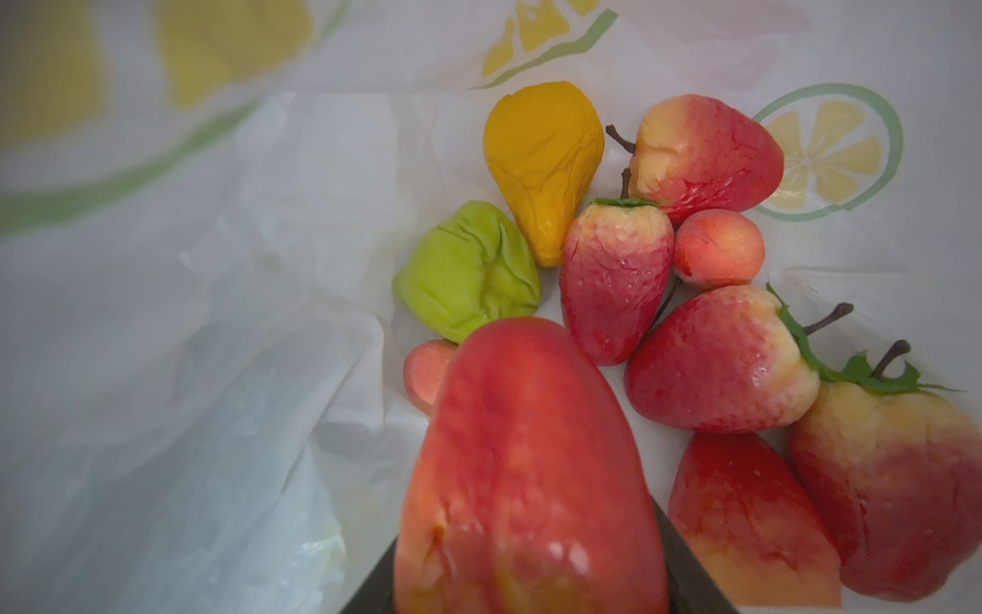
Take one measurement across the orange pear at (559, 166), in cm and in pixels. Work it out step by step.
Real size ≈ 5.5 cm
Edges: (503, 195), (604, 144)
Size in pixels = √((604 − 503)² + (195 − 144)²) = 113 px
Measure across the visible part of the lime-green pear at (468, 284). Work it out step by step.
Real size ≈ 6.2 cm
Edges: (427, 326), (520, 233)
Size in pixels = √((520 − 427)² + (326 − 233)²) = 132 px
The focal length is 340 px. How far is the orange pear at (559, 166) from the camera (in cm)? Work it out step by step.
Distance from the camera = focal length × real size ÷ size in pixels = 340 × 5.5 ÷ 113 = 16.5 cm
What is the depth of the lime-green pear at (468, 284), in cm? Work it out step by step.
Distance from the camera = focal length × real size ÷ size in pixels = 340 × 6.2 ÷ 132 = 16.0 cm
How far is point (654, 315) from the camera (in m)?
0.169
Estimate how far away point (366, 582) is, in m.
0.065
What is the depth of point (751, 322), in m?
0.139
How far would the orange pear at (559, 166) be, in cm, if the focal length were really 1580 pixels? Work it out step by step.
Distance from the camera = focal length × real size ÷ size in pixels = 1580 × 5.5 ÷ 113 = 76.9 cm
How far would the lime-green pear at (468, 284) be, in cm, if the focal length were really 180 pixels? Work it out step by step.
Distance from the camera = focal length × real size ÷ size in pixels = 180 × 6.2 ÷ 132 = 8.5 cm
